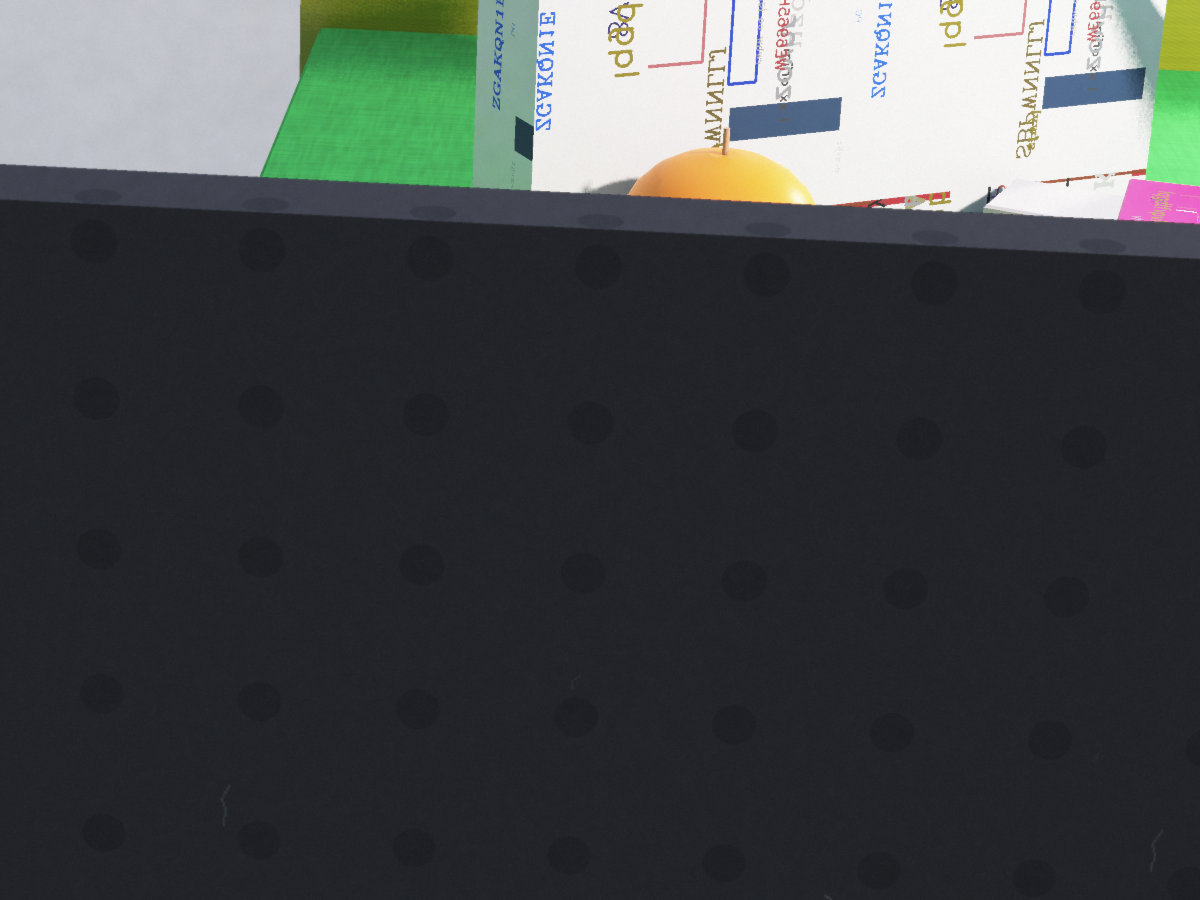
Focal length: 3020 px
1. In three-dimensional space, how far apart are the spot at pixel 606,61 and the spot at pixel 1006,16? Reply in plain English.
The distance is about 18.4 cm.
2. Work out how far the spot at pixel 606,61 is from the camera's viewpoint. Reply in plain English.
Somewhere near 115.2 cm.
3. Which lies at the greater depth: the spot at pixel 406,756 or the spot at pixel 420,178? Reply in plain English.
That would be the spot at pixel 420,178.
4. Camera distance of the spot at pixel 926,85? Reply in plain English.
I'd say 122.5 cm.
